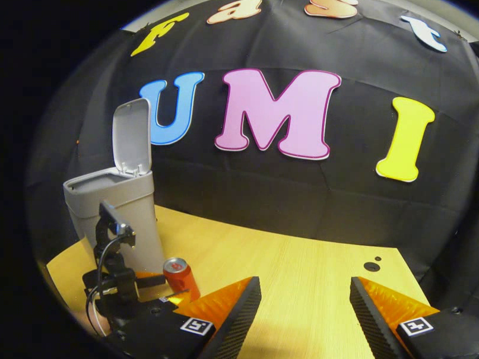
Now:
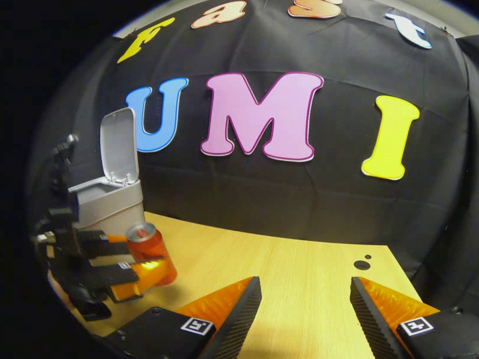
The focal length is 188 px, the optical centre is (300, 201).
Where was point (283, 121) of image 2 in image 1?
[299, 119]
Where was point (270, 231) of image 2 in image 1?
[281, 229]
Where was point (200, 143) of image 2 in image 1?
[215, 137]
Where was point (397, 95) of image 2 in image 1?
[413, 97]
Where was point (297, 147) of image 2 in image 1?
[312, 145]
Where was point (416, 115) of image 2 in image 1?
[432, 118]
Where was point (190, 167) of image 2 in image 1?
[203, 161]
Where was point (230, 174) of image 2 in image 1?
[244, 169]
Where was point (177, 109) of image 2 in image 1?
[192, 103]
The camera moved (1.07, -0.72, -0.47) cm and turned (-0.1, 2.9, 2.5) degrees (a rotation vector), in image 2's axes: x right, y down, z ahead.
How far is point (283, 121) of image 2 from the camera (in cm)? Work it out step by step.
Same point in image 1: (299, 119)
Lens distortion: too large to triangulate
Depth ≈ 48.2 cm
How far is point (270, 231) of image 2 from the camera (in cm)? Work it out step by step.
Same point in image 1: (281, 229)
Lens distortion: small
Corrected for the turn = (281, 229) rotated by (0.1, -2.9, -2.5) degrees = (273, 230)
Parallax in x = 273 - 270 = 3 px, too small to triangulate
Depth ≈ 67.8 cm
